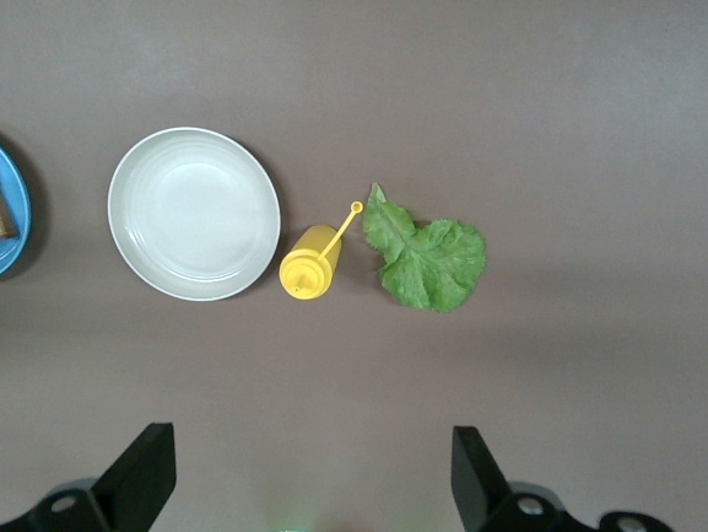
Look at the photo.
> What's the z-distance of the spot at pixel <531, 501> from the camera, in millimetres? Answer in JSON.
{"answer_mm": 105}
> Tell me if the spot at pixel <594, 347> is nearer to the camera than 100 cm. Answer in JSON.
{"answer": true}
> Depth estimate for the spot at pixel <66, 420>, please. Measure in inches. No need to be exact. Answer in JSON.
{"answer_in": 25}
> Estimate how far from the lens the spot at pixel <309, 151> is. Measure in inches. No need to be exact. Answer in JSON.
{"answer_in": 21}
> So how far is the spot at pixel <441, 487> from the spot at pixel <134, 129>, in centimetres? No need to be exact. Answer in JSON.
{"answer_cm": 59}
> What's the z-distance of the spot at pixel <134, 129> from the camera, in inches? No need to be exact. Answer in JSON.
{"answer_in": 21}
